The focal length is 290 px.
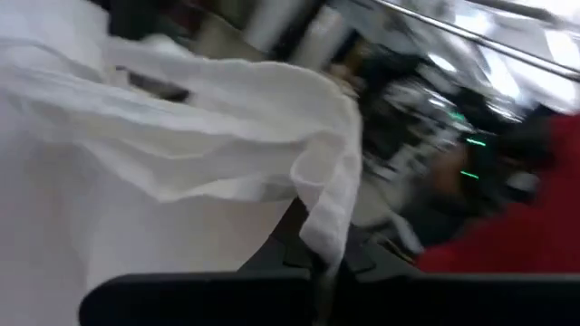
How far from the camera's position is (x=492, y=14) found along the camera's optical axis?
366.2 centimetres

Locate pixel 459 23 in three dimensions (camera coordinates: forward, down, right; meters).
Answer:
(3.784, -1.849, 2.173)

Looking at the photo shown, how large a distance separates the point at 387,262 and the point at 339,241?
0.049ft

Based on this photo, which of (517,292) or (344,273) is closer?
(517,292)

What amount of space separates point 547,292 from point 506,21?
4801 mm

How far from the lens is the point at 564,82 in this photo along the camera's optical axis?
345.0 centimetres

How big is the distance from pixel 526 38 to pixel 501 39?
253 mm

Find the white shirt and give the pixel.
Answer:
(319, 237)

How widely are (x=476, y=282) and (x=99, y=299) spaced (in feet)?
0.15

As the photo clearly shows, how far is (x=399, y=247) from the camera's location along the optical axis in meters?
1.58

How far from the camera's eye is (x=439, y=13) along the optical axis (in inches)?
151.59

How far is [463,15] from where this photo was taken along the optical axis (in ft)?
12.36

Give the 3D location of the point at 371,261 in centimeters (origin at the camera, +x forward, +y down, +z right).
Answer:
(6.4, 2.1, 1.7)

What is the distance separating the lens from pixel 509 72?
12.104ft

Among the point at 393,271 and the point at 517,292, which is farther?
the point at 393,271

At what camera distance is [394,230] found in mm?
1607

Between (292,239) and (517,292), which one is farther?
(292,239)

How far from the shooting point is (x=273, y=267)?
60mm
